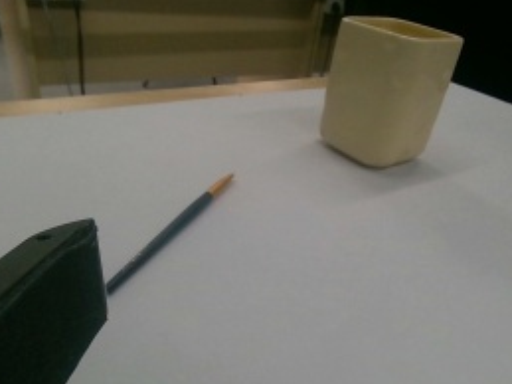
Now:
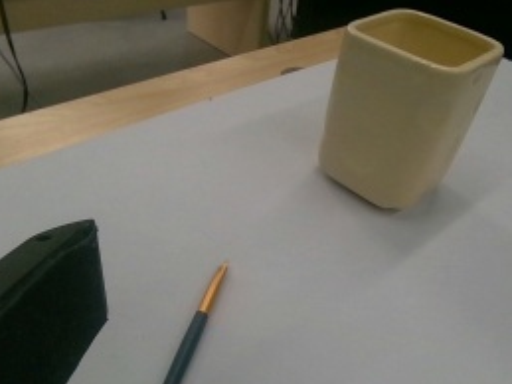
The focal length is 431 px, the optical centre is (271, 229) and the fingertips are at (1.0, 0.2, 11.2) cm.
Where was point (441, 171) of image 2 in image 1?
[418, 141]
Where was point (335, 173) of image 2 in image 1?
[330, 138]
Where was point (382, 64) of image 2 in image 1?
[366, 39]
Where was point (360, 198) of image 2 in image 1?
[351, 160]
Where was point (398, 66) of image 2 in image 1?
[377, 39]
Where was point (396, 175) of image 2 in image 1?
[376, 133]
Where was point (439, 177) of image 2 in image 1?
[417, 149]
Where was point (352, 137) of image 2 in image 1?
[345, 104]
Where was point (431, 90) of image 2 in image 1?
[401, 54]
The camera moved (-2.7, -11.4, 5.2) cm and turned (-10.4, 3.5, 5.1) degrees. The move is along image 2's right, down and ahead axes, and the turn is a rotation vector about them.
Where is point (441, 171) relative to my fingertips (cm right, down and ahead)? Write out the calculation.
In image 1: (418, 141)
Lens distortion: small
Without the rotation = (418, 141) rotated by (10.4, -3.5, -5.1) degrees = (385, 46)
Parallax in y = 46 − 171 = -125 px
Pixels from centre = 46 − 229 = -183 px
Depth = (focal length × move down − pixels from centre × move ahead) / parallax = (431 × (-11.4) − (-183) × 5.2) / (-125) = (-4913.4 − (-951.6)) / (-125) = -3961.8 / (-125) = 31.7 cm
Right of the camera = (x − centre x) × depth / focal length = (441 − 271) × 31.7 / 431 = 12.5 cm
Down from the camera = (y − centre y) × depth / focal length = (171 − 229) × 31.7 / 431 = -4.3 cm
Offset = (right, down, depth) − fingertips = (12.5, -4.3, 31.7) − (1.0, 0.2, 11.2) = (11.5, -4.5, 20.5) cm
Is that point where the fingertips would close? no
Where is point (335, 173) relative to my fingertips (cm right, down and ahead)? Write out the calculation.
In image 1: (330, 138)
Lens distortion: small
Without the rotation = (330, 138) rotated by (10.4, -3.5, -5.1) degrees = (294, 49)
Parallax in y = 49 − 173 = -124 px
Pixels from centre = 49 − 229 = -180 px
Depth = (focal length × move down − pixels from centre × move ahead) / parallax = (431 × (-11.4) − (-180) × 5.2) / (-124) = (-4913.4 − (-936)) / (-124) = -3977.4 / (-124) = 32.1 cm
Right of the camera = (x − centre x) × depth / focal length = (335 − 271) × 32.1 / 431 = 4.8 cm
Down from the camera = (y − centre y) × depth / focal length = (173 − 229) × 32.1 / 431 = -4.2 cm
Offset = (right, down, depth) − fingertips = (4.8, -4.2, 32.1) − (1.0, 0.2, 11.2) = (3.8, -4.4, 20.9) cm
Is that point where the fingertips would close? no
